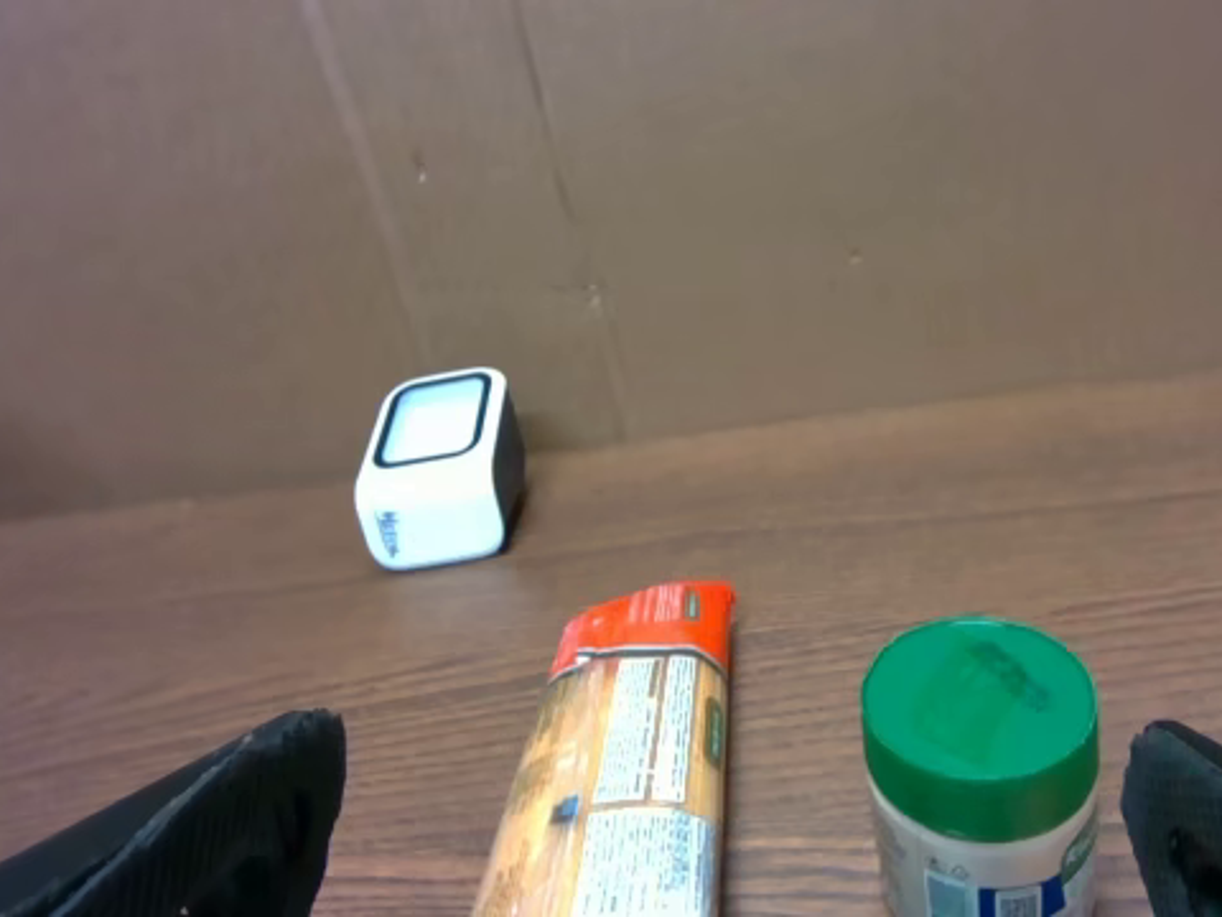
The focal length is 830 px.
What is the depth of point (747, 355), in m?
0.621
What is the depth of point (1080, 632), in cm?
37.2
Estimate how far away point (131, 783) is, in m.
0.393
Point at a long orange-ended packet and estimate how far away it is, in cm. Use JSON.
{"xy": [614, 813], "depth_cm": 28.1}
